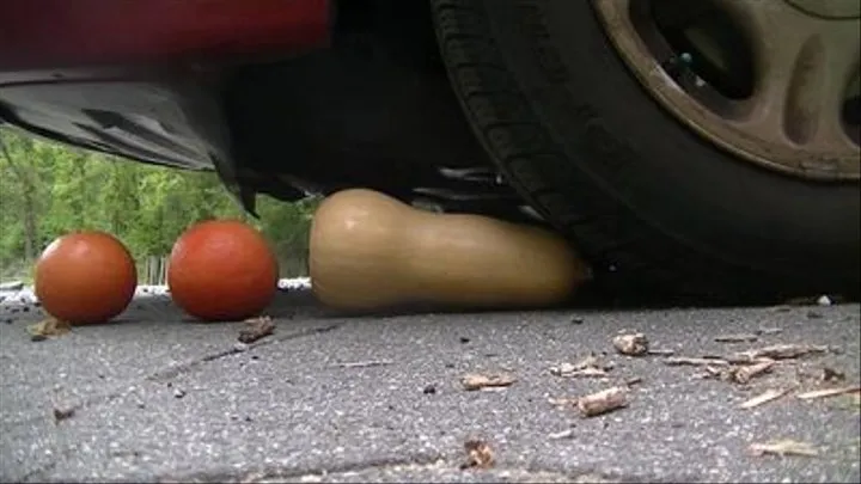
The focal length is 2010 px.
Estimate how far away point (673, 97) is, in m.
1.486
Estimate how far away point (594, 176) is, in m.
1.505
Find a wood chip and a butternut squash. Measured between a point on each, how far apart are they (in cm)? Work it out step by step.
Wood chip: pixel (783, 351), depth ≈ 124.4 cm
Butternut squash: pixel (433, 258), depth ≈ 166.6 cm
Gap across the image ≈ 22.3 cm
Depth gap = 166.6 − 124.4 = 42.2 cm
Total distance = √(gap across the image² + depth gap²) = √(22.3² + 42.2²) = 47.7 cm
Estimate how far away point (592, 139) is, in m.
1.499
